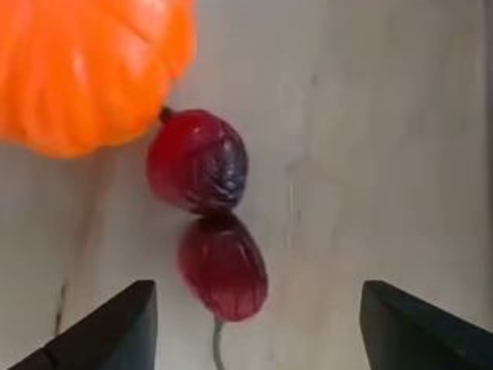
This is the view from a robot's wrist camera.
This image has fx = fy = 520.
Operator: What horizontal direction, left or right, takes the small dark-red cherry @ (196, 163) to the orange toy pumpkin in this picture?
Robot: Left
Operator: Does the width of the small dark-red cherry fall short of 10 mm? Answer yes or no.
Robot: No
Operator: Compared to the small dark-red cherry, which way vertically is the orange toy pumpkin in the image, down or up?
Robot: Up
